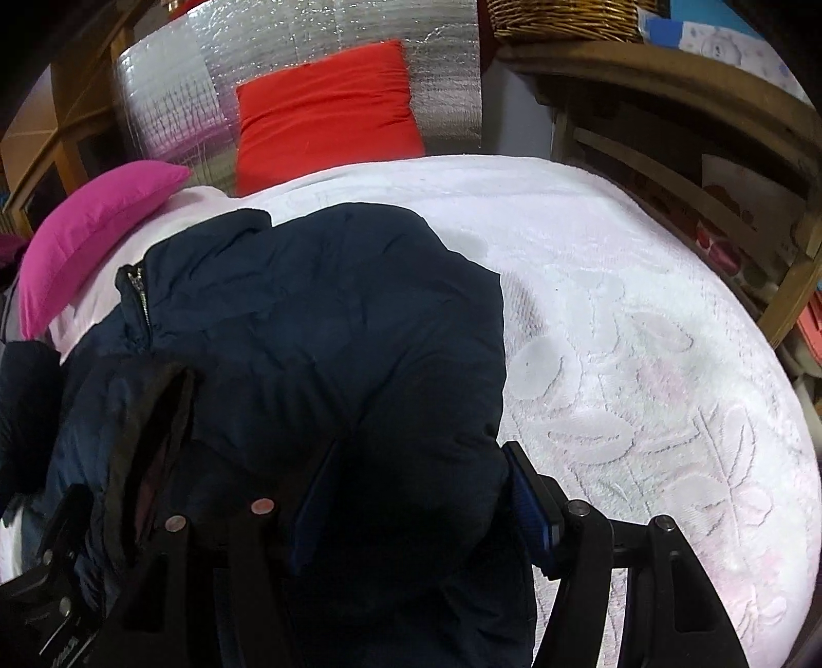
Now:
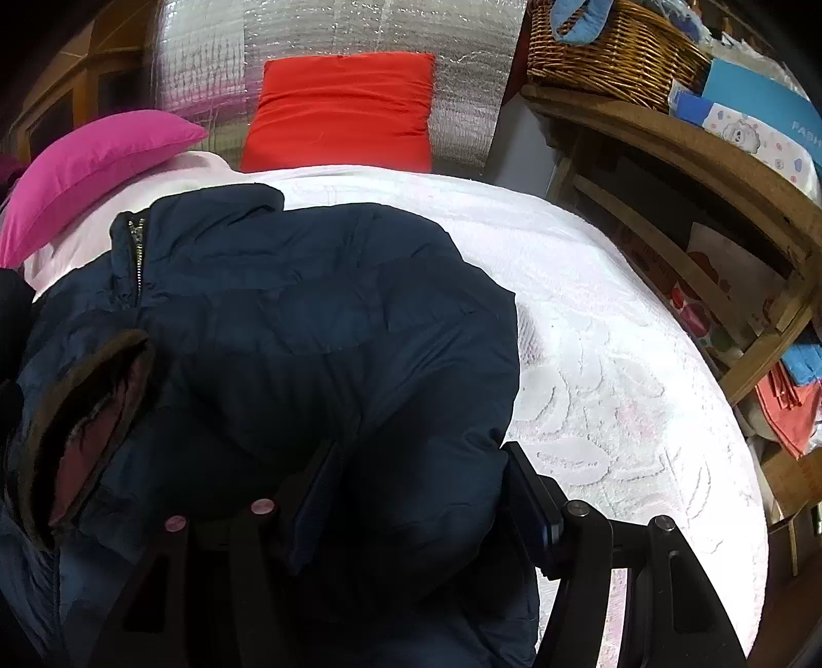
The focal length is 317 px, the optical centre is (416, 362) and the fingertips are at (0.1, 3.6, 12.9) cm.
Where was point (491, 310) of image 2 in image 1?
[469, 296]
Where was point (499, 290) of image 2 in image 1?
[479, 272]
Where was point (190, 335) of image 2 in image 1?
[197, 367]
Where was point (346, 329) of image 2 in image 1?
[328, 336]
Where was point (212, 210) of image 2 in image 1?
[199, 245]
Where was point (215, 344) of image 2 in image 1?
[216, 373]
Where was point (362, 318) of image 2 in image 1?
[343, 322]
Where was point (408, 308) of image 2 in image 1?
[385, 305]
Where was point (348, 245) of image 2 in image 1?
[325, 251]
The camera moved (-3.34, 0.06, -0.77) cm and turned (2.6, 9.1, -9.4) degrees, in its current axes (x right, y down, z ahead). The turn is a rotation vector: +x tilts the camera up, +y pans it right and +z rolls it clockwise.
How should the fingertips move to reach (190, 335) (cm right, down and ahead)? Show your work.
Match in image 1: (197, 367)
Lens distortion: too large to triangulate
Estimated depth: about 14.0 cm
Right of the camera: about -12.3 cm
Down from the camera: about -1.4 cm
Offset = (right, down, depth) - fingertips = (-12.3, -1.4, 14.0) - (0.1, 3.6, 12.9) = (-12.4, -5.0, 1.1) cm
Between the fingers? no
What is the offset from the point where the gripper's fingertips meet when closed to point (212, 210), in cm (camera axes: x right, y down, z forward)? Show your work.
Match in image 1: (199, 245)
Lens distortion: large, but it has little effect on this depth
Without the rotation = (199, 245) rotated by (-2.6, -9.1, 9.4) degrees = (146, 206)
Shift in x = 146 - 212 = -66 px
Pixels from centre = 146 - 416 = -270 px
Depth = (focal length * move right - pixels from centre * move ahead) / shift = (317 * (-3.34) - (-270) * (-0.77)) / (-66) = (-1058.78 - 207.9) / (-66) = -1266.68 / (-66) = 19.2 cm
Right of the camera: about -16.2 cm
Down from the camera: about -12.0 cm
Offset = (right, down, depth) - fingertips = (-16.2, -12.0, 19.2) - (0.1, 3.6, 12.9) = (-16.3, -15.6, 6.3) cm
Between the fingers? no
